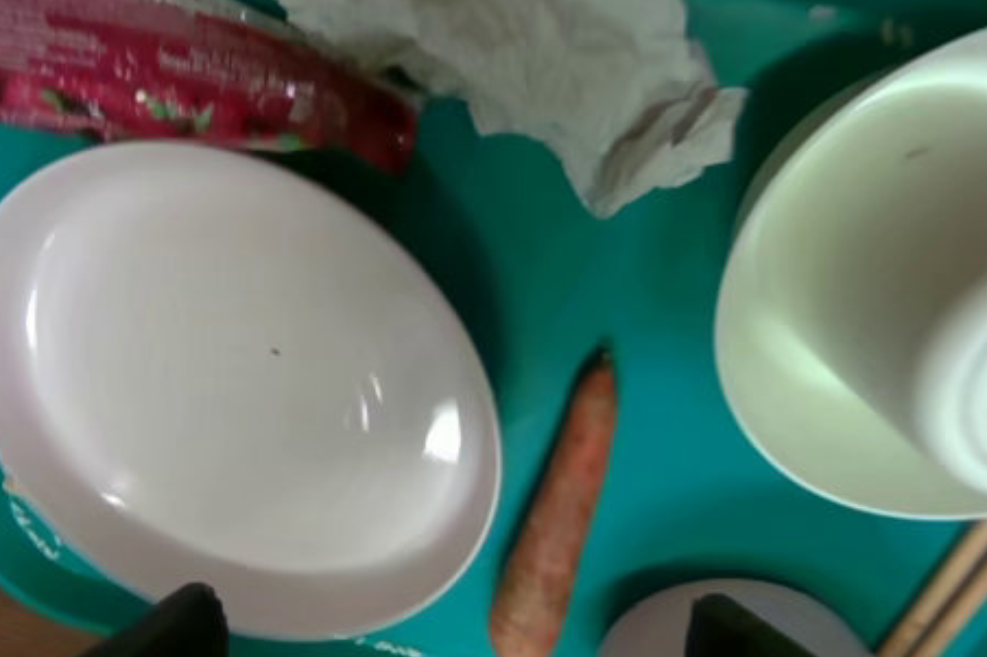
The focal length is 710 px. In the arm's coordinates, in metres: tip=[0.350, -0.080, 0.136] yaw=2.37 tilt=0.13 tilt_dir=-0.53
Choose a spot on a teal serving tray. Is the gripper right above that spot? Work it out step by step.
Teal serving tray: pixel (560, 280)
Going straight down, the gripper lands at: (516, 269)
Offset right in the image ≈ 0.013 m
Offset up in the image ≈ -0.002 m
Image right, in the arm's axes = (cos(yaw), sin(yaw)) = (cos(2.37), sin(2.37)) = (-0.717, 0.697)
Image up, in the arm's axes = (-sin(yaw), cos(yaw)) = (-0.697, -0.717)
Move = offset right × image right + offset up × image up = 0.013 × (-0.717, 0.697) + (-0.002) × (-0.697, -0.717) = (-0.008, 0.010) m
Goal = tip + move = (0.350, -0.080) + (-0.008, 0.010) = (0.342, -0.070) m
Distance to move = √((-0.008)² + 0.010²) = 0.013 m
Lined up (within 0.02 m)? 0.013 < 0.02, so yes
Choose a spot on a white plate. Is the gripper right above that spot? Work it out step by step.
White plate: pixel (226, 376)
Going straight down, the gripper lands at: (516, 269)
Offset right in the image ≈ -0.099 m
Offset up in the image ≈ -0.043 m
Image right, in the arm's axes = (cos(yaw), sin(yaw)) = (cos(2.37), sin(2.37)) = (-0.717, 0.697)
Image up, in the arm's axes = (-sin(yaw), cos(yaw)) = (-0.697, -0.717)
Move = offset right × image right + offset up × image up = -0.099 × (-0.717, 0.697) + (-0.043) × (-0.697, -0.717) = (0.101, -0.038) m
Goal = tip + move = (0.350, -0.080) + (0.101, -0.038) = (0.451, -0.118) m
Distance to move = √(0.101² + (-0.038)²) = 0.108 m
Lined up (within 0.02 m)? 0.108 ≥ 0.02, so no
